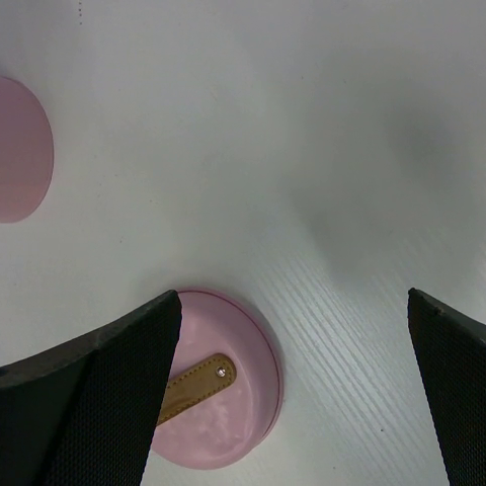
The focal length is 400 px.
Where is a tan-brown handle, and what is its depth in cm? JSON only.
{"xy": [212, 375], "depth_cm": 21.8}
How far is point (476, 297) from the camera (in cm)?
19.2
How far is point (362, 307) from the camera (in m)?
0.211
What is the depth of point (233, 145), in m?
0.227
